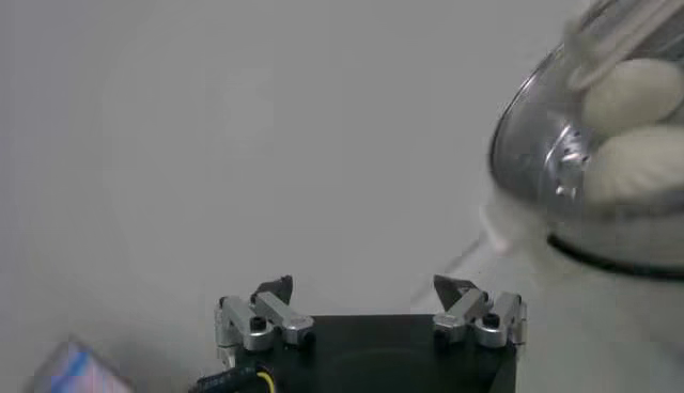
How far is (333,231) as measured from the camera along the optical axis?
648 millimetres

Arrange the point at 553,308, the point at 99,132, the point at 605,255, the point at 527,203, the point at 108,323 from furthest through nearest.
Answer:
the point at 108,323, the point at 99,132, the point at 553,308, the point at 527,203, the point at 605,255

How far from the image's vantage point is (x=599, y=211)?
0.675 feet

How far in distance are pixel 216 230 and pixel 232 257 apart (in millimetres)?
63

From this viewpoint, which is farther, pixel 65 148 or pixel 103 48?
pixel 65 148

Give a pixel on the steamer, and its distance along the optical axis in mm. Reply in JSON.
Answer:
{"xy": [599, 231], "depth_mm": 214}

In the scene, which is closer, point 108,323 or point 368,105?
point 368,105

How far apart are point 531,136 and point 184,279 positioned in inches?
25.77

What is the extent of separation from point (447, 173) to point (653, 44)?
1.011 feet

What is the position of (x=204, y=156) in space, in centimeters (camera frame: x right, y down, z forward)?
(-24.1, -8.0, 61.6)

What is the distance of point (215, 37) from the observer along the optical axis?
548mm

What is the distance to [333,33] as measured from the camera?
536mm

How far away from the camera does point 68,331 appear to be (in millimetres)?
770

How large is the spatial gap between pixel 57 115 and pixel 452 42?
0.666m

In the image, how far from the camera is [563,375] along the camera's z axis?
15.40 inches

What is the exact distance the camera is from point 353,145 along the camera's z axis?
593mm

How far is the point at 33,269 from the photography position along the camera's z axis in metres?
0.722

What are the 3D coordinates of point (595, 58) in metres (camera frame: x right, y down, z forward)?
(0.247, -0.140, 0.339)
